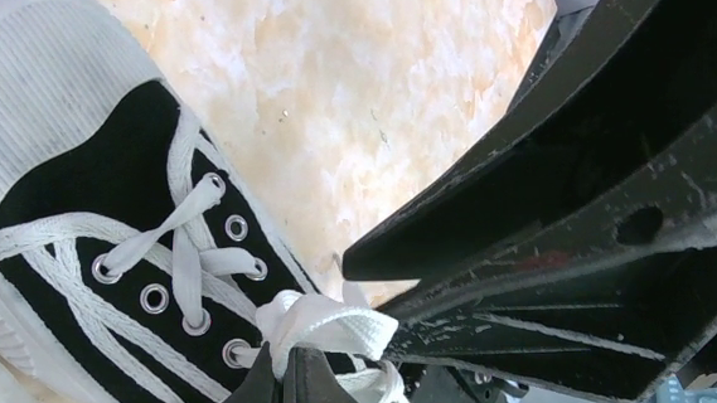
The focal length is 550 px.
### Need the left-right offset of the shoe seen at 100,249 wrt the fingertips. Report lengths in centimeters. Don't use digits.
Five centimetres to the left

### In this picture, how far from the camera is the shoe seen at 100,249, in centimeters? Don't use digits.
Sixteen centimetres

